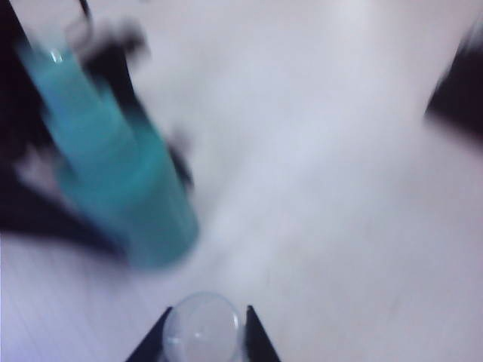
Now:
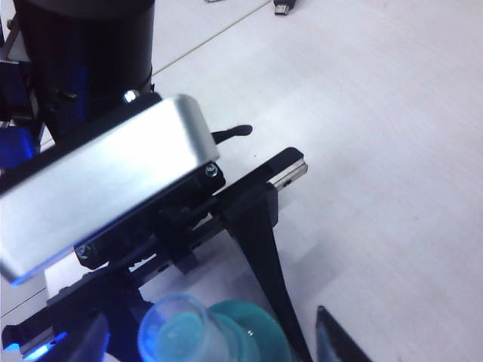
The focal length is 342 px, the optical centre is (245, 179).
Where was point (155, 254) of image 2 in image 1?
moved
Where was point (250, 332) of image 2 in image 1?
moved
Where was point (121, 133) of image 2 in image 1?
moved
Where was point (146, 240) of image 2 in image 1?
moved
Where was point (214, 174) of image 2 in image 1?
moved
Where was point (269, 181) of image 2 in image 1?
moved
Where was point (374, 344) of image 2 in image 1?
[244, 260]
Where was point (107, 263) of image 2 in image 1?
moved
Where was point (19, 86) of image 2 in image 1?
moved
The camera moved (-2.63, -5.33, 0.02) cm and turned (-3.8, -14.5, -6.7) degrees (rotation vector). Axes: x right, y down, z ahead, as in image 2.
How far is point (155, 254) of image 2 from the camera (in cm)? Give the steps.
In image 1: it moved, so can't triangulate
Depth by eye ≈ 16.9 cm
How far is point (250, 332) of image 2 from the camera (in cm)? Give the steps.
In image 1: it moved, so can't triangulate
Depth by eye ≈ 13.6 cm
